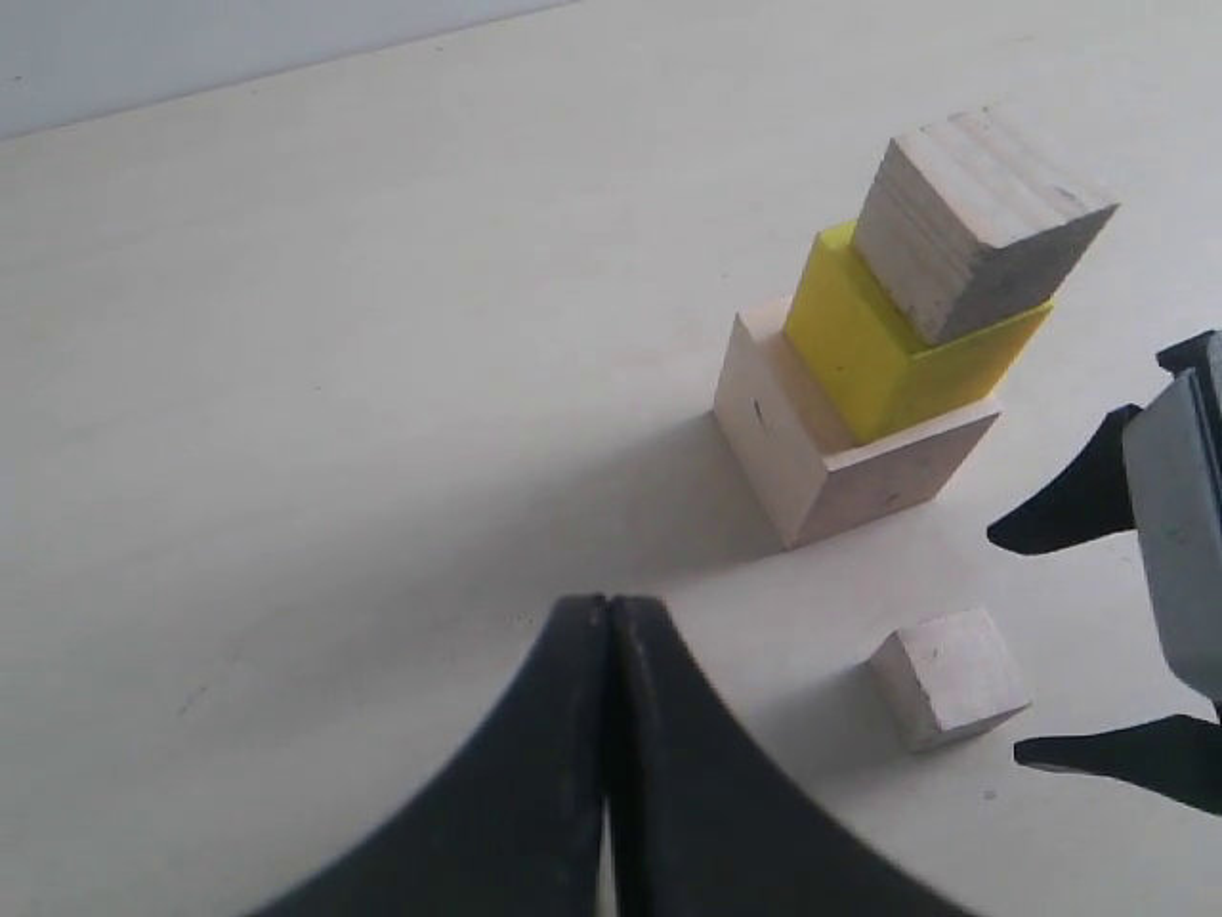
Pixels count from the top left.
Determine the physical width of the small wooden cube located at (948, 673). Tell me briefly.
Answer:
Best guess: 2.0 inches.
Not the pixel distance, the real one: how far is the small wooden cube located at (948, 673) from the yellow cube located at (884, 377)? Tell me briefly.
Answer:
About 4.7 inches.
